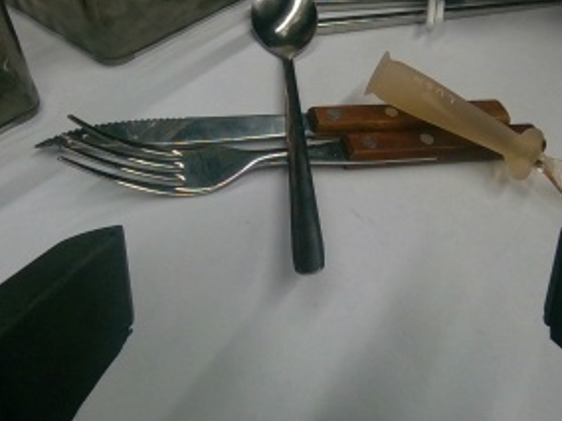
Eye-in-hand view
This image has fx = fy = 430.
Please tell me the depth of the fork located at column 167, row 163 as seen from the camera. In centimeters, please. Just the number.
16.7
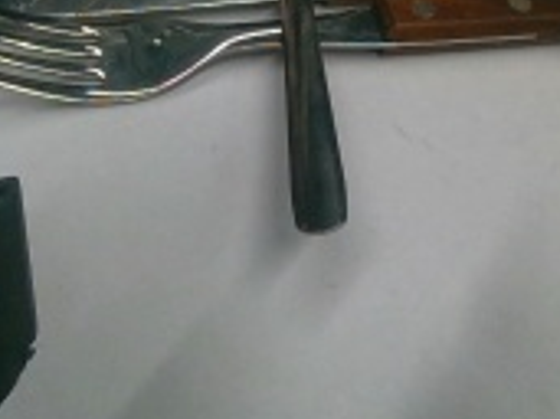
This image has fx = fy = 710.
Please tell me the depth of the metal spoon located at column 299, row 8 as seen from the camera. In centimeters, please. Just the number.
16.4
